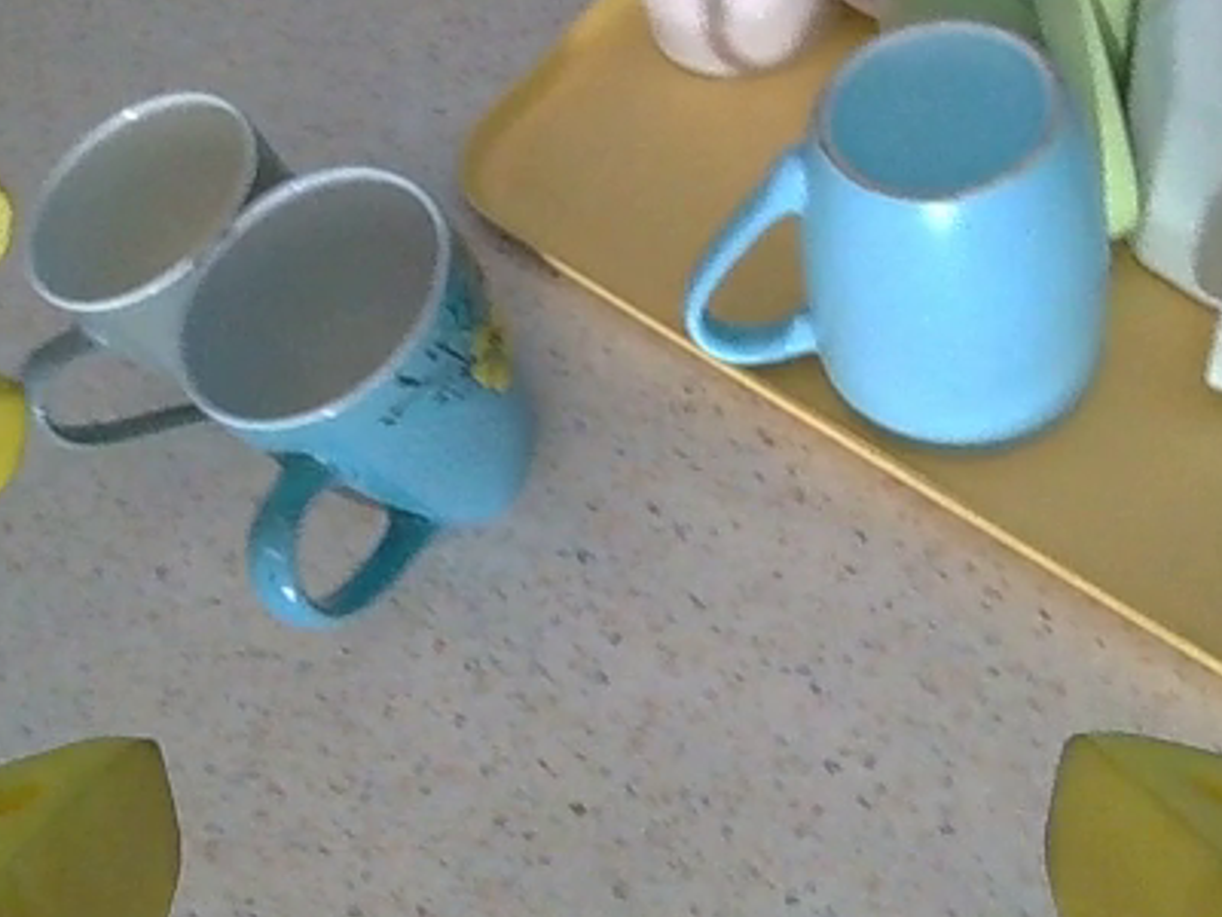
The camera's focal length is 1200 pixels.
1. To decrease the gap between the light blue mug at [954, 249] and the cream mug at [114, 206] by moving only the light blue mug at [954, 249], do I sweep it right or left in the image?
left
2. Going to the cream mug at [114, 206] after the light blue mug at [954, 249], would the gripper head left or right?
left
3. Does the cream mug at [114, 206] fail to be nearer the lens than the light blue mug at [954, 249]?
yes
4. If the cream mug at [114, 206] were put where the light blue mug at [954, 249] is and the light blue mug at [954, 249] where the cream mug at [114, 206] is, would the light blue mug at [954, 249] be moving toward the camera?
no
